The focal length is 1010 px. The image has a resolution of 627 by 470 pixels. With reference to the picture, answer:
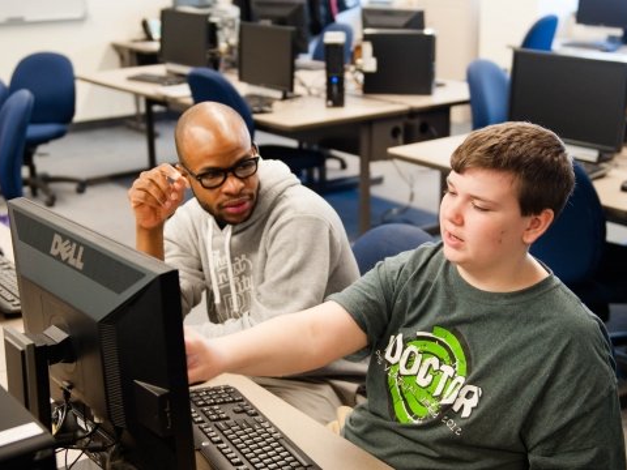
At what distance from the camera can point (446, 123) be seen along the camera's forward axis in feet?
16.7

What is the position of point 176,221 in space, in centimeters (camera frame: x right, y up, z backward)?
(-31, 3, -233)

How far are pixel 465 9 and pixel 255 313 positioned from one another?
5858mm

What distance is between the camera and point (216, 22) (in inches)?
232

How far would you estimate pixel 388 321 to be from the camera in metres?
1.80

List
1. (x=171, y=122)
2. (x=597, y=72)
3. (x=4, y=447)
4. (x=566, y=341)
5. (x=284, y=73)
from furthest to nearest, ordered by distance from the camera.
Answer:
(x=171, y=122)
(x=284, y=73)
(x=597, y=72)
(x=566, y=341)
(x=4, y=447)

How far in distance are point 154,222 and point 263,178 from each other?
0.85ft

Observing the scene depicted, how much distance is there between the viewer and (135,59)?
7.56 meters

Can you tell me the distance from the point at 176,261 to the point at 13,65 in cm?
541

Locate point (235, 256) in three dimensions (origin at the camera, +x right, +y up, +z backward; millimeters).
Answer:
(-172, -48, -2242)

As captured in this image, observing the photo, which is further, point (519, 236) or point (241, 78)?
point (241, 78)

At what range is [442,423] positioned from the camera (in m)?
1.67

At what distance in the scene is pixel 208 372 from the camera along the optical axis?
64.5 inches

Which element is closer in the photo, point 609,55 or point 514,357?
point 514,357

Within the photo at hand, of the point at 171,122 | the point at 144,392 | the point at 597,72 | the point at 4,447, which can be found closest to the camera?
the point at 4,447

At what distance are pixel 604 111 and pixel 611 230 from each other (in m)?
1.61

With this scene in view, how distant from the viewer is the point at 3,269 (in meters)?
2.61

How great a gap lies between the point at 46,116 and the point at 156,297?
473 cm

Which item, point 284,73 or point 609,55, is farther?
point 284,73

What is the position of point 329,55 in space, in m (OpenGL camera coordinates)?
(0.08, 0.86, -4.87)

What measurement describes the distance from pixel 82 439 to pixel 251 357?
0.32 m

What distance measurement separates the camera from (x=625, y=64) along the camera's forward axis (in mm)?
3537

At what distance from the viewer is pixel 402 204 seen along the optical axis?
5.69 metres
